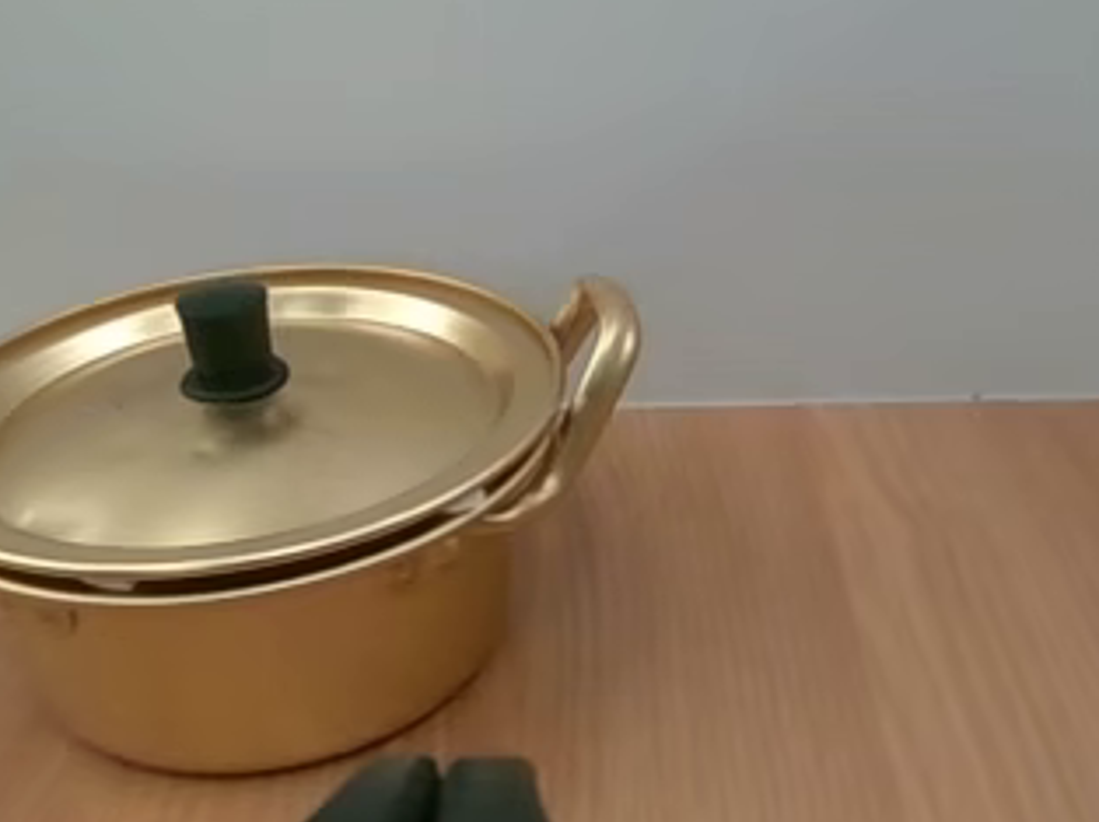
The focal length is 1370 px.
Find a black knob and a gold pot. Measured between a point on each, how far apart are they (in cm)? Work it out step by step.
Black knob: pixel (225, 316), depth ≈ 33.6 cm
Gold pot: pixel (232, 522), depth ≈ 30.4 cm
Offset in the image plane ≈ 5.1 cm
Depth offset = 33.6 - 30.4 = 3.2 cm
Straight-line distance = √(offset in the image plane² + depth offset²) = √(5.1² + 3.2²) = 6.0 cm
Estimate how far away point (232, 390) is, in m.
0.345
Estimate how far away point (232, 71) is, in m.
0.444
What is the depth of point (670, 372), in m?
0.497
